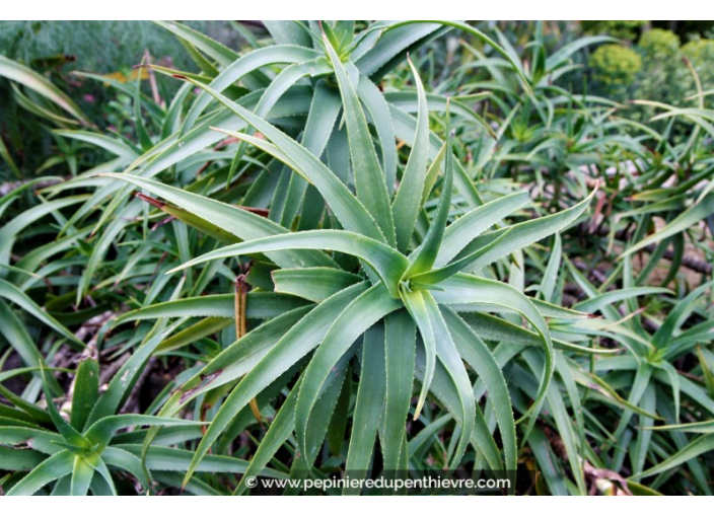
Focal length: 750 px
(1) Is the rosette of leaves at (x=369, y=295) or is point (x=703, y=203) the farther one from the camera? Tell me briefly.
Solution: The farther one is point (x=703, y=203).
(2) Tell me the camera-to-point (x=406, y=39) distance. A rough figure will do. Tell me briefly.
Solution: Approximately 39 inches.
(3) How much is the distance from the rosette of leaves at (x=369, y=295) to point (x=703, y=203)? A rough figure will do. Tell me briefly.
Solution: Roughly 24 inches in a straight line.
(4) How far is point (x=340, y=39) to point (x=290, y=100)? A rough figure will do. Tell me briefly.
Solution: About 4 inches apart.
